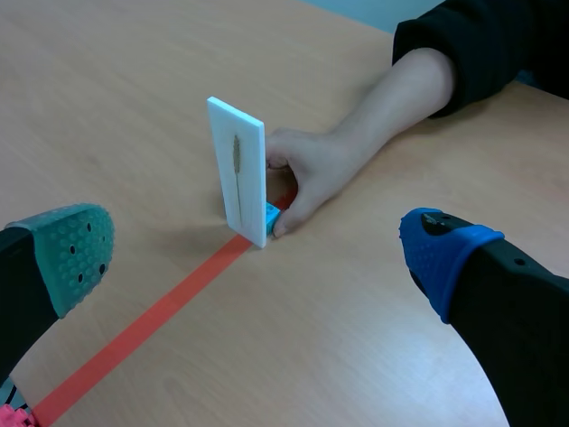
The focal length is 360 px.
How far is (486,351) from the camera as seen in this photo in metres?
0.080

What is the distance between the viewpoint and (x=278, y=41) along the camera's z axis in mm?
599

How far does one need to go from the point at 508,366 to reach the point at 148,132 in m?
0.466

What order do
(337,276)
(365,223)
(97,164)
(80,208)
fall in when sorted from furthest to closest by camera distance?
(97,164)
(365,223)
(337,276)
(80,208)

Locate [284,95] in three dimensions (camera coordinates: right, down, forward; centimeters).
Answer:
(-0.1, -17.0, 50.6)

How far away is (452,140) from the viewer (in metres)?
0.445

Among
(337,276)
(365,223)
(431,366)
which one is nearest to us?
(431,366)

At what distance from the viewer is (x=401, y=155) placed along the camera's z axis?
42.9cm

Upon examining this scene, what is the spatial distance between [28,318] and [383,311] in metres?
0.277

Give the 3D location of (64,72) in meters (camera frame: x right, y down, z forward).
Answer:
(-0.344, -0.220, 0.550)

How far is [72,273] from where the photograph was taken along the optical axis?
0.097 metres

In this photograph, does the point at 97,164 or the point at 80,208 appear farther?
the point at 97,164

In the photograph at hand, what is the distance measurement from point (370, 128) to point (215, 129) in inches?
7.04

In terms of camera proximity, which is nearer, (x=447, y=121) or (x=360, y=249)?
(x=360, y=249)

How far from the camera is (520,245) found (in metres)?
0.350

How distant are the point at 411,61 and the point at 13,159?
493 mm

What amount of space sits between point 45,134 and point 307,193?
362 mm

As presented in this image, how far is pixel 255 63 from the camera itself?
21.94 inches

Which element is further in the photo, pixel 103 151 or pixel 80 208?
pixel 103 151

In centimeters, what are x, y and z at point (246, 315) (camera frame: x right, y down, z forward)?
(-3.4, 8.9, 31.0)

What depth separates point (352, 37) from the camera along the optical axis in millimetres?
606

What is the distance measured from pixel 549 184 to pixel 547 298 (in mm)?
428

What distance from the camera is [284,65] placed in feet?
1.814
